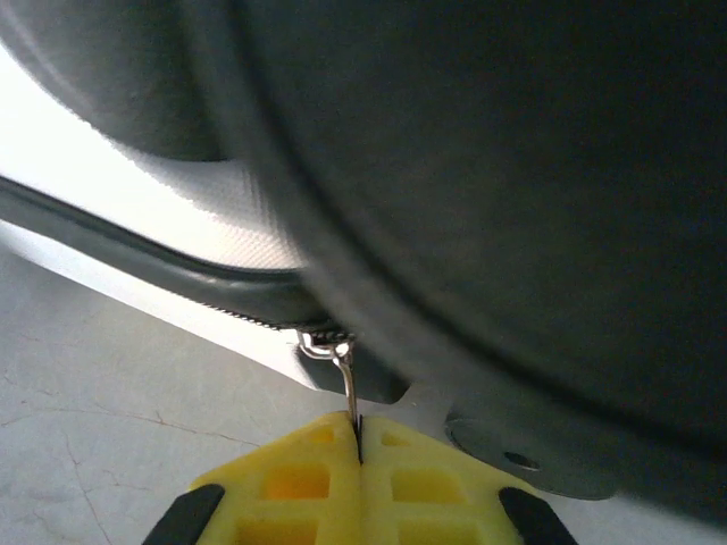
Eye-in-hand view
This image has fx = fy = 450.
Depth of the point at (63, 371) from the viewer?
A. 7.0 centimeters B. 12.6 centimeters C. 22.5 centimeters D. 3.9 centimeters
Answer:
C
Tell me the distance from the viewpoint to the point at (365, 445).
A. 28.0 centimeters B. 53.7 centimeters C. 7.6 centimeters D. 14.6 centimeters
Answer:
C
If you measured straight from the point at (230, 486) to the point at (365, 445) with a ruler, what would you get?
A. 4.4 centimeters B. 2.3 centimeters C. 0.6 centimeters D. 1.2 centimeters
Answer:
B
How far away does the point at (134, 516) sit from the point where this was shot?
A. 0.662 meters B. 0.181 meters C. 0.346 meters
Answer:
B
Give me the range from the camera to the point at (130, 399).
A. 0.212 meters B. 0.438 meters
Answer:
A
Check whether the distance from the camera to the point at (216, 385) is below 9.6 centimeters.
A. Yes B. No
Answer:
B
